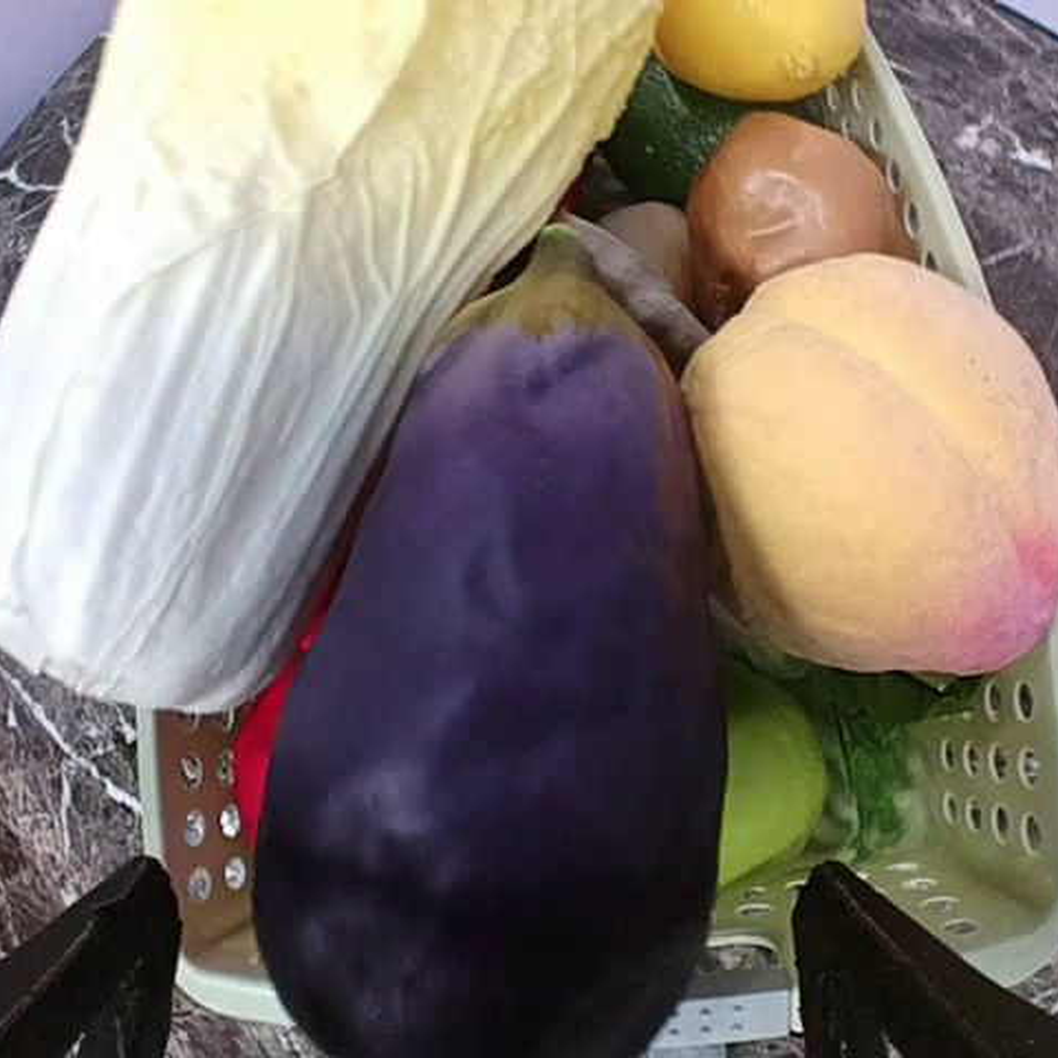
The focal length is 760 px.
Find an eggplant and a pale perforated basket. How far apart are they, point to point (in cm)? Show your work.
Eggplant: at (488, 849), depth ≈ 8.7 cm
Pale perforated basket: at (986, 871), depth ≈ 14.1 cm
Gap across the image ≈ 12.7 cm
Depth gap = 14.1 - 8.7 = 5.4 cm
Distance = sqrt(gap across the image^2 + depth gap^2) = sqrt(12.7^2 + 5.4^2) = 13.8 cm
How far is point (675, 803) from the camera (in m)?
0.094
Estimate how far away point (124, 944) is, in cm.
7.7
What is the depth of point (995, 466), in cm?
9.6
